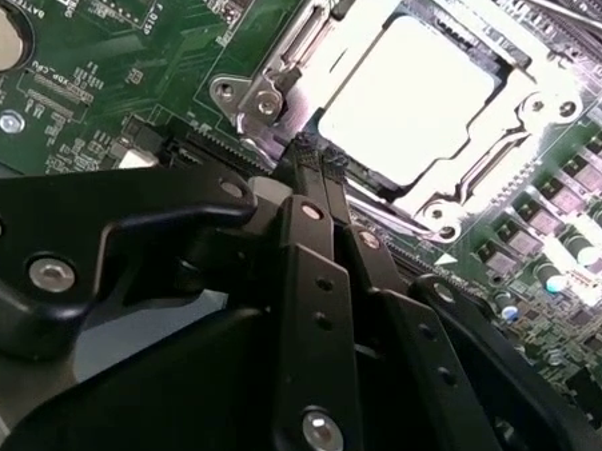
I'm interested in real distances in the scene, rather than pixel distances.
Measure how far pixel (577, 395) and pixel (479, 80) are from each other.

Around 15.2 centimeters

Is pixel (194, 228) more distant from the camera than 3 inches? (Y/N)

Y

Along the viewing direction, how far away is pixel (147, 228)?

Around 9.1 centimeters

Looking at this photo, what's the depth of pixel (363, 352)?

Around 9.3 centimeters

